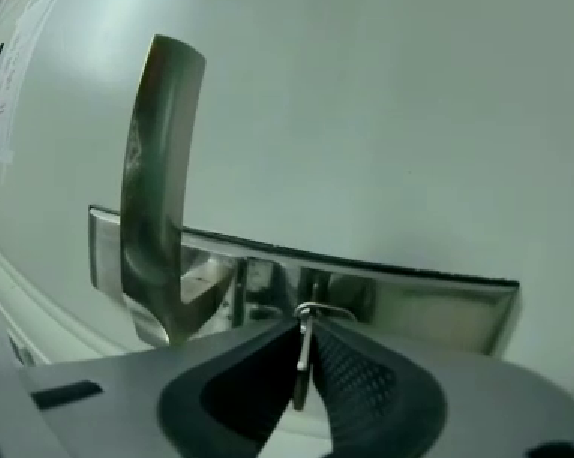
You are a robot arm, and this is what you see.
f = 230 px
Q1. Pick the nearer of the lever near 156,187 and the plate near 429,295.
A1. The lever

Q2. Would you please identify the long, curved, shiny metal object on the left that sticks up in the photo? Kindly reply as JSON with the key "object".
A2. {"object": "door handle"}

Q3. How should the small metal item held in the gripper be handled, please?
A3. Grip it firmly and move it gently.

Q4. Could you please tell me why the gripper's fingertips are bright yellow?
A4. The gripper's fingertips are actually black, not bright yellow.

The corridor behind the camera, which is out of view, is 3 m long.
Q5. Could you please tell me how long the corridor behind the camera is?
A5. The corridor behind the camera is 3 m long.

